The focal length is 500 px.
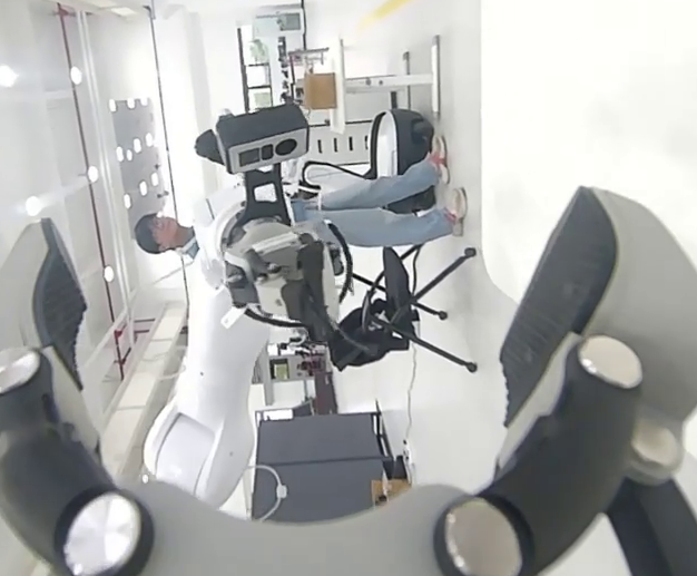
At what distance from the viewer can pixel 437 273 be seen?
10.520 ft

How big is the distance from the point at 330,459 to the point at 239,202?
4620 millimetres

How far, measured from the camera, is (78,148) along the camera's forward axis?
5991 millimetres

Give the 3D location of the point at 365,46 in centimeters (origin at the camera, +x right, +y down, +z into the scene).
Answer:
(15.7, -223.4, 424.5)

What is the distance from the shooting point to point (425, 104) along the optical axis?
9.846 ft

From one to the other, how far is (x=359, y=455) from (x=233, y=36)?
17.072 feet

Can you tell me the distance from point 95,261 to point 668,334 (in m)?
7.14

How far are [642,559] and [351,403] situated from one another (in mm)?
5658

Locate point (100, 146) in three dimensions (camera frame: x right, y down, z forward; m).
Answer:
(-3.411, -1.944, 6.231)

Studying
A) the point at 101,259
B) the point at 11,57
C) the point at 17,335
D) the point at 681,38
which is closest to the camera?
the point at 17,335

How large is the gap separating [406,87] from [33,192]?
179.05 inches

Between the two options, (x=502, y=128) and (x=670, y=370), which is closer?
(x=670, y=370)

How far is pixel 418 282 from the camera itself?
3.46 meters

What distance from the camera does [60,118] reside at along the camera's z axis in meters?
5.69

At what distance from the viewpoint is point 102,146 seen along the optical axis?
6.24 meters

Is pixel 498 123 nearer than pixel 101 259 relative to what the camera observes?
Yes

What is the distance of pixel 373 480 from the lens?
466.8cm

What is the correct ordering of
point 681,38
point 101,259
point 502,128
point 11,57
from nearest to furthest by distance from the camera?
point 681,38
point 502,128
point 11,57
point 101,259

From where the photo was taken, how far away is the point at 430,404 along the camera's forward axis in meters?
3.82

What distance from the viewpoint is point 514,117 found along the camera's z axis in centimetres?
55.4

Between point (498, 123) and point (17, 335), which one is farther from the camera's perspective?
point (498, 123)

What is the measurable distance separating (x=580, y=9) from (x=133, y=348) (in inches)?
274.83

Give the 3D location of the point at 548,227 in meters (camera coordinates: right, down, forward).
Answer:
(0.198, -0.067, 0.519)
